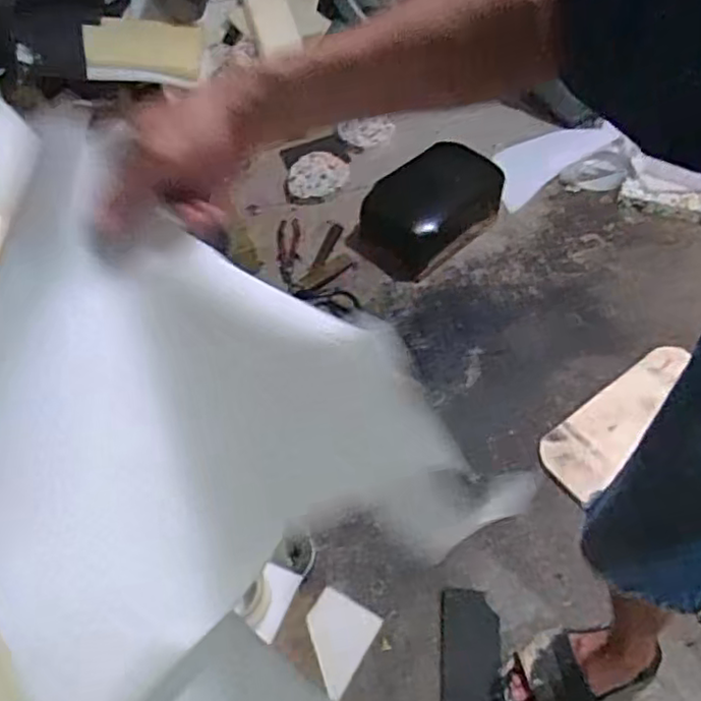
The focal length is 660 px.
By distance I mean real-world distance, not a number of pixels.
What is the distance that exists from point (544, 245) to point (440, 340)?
16.79 inches

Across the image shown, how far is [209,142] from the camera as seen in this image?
1.337ft

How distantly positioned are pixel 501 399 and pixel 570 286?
37.2 cm

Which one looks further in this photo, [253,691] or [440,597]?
[440,597]

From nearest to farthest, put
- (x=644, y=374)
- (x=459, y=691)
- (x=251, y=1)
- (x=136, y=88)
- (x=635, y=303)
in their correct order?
(x=459, y=691) < (x=644, y=374) < (x=635, y=303) < (x=136, y=88) < (x=251, y=1)

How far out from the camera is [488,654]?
1.098 metres

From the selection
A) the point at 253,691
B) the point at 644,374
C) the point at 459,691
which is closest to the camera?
the point at 253,691

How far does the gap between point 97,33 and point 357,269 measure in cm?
96.3

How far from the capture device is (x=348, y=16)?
2161 millimetres

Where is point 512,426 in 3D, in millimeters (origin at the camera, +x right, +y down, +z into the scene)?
(323, 149, 1345)

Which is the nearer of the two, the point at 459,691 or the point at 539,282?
the point at 459,691

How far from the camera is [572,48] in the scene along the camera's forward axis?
44.7cm

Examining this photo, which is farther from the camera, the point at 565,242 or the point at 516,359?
the point at 565,242

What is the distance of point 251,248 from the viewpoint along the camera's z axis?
1.604 meters

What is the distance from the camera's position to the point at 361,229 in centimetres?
161.2

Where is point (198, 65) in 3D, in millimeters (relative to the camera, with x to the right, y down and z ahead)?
(-411, -775, 1736)

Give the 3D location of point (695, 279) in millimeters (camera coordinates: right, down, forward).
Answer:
(814, -172, 1572)

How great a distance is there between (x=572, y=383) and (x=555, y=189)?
59.9 centimetres

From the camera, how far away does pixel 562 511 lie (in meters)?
1.224

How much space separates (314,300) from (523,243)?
54.8 centimetres

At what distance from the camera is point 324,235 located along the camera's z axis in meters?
1.684

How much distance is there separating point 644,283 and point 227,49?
49.89 inches

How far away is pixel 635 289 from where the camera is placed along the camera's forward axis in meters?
1.560
